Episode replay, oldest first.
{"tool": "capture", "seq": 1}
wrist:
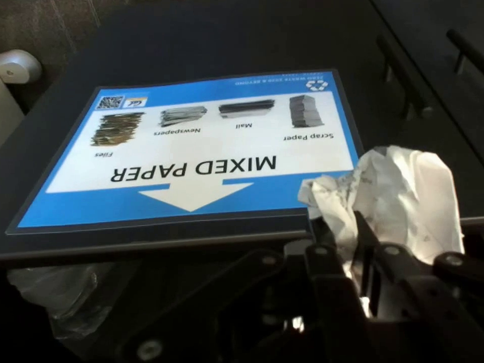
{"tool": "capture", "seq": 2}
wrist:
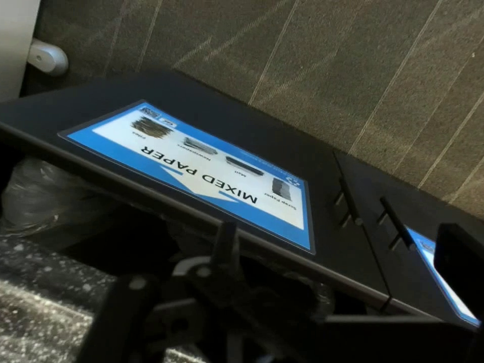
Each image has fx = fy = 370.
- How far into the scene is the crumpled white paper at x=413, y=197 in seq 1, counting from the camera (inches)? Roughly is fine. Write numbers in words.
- Six inches
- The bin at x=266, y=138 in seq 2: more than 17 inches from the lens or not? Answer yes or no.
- Yes
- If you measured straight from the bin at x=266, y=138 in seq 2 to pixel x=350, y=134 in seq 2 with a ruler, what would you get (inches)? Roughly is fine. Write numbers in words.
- Fourteen inches
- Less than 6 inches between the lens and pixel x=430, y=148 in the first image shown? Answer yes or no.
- No
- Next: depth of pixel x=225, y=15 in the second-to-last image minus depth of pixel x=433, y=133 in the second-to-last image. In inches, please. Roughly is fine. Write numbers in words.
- Eleven inches
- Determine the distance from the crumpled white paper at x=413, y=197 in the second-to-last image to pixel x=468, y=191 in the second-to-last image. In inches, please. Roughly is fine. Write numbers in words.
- Six inches
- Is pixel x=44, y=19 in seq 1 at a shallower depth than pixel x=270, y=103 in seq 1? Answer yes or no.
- No
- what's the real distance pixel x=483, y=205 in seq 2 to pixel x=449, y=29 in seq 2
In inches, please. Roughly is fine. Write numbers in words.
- Nineteen inches
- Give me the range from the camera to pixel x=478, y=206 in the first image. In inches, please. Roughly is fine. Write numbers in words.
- Ten inches
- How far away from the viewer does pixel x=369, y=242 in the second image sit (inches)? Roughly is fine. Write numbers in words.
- Nineteen inches
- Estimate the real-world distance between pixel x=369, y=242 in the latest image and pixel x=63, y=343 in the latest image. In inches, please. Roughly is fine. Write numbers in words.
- Fifteen inches
